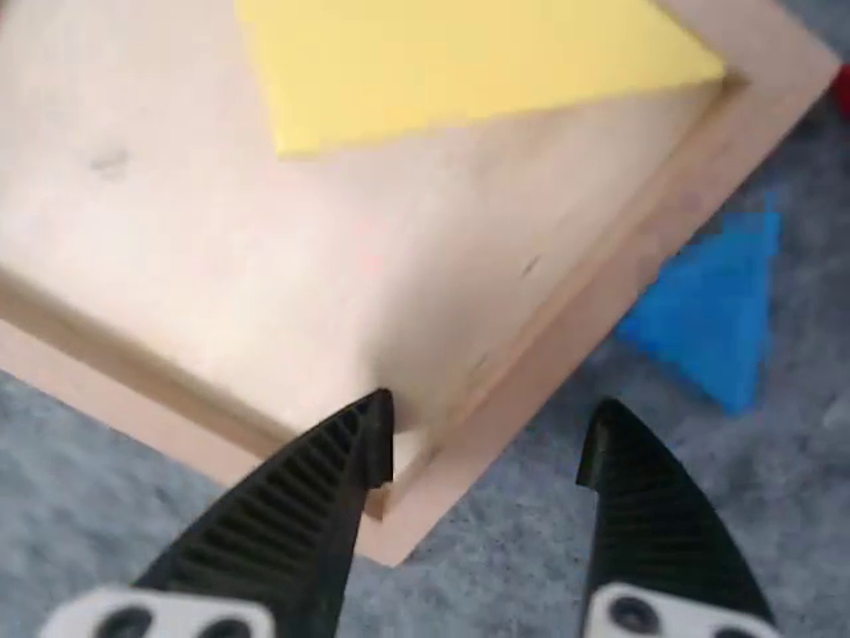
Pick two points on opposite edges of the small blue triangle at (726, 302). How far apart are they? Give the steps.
Actual span ≈ 3.1 cm
Edge pixels: (679, 372), (780, 224)
Span in the image = √((780 - 679)² + (372 - 224)²) = 179 px
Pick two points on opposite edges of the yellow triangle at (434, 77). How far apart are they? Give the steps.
Actual span ≈ 7.3 cm
Edge pixels: (258, 77), (719, 77)
Span in the image = 719 - 258 = 461 px
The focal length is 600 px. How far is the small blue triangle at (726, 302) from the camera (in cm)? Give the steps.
Distance from the camera = focal length × actual span / span in the image = 600 × 3.1 / 179 = 10.4 cm
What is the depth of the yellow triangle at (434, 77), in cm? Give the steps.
Distance from the camera = focal length × actual span / span in the image = 600 × 7.3 / 461 = 9.5 cm
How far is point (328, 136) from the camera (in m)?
0.100
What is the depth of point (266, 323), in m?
0.116
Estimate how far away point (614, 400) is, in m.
0.119
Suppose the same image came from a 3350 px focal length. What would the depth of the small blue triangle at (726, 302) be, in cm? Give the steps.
Distance from the camera = focal length × actual span / span in the image = 3350 × 3.1 / 179 = 58.0 cm
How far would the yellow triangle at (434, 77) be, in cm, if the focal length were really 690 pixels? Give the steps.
Distance from the camera = focal length × actual span / span in the image = 690 × 7.3 / 461 = 10.9 cm
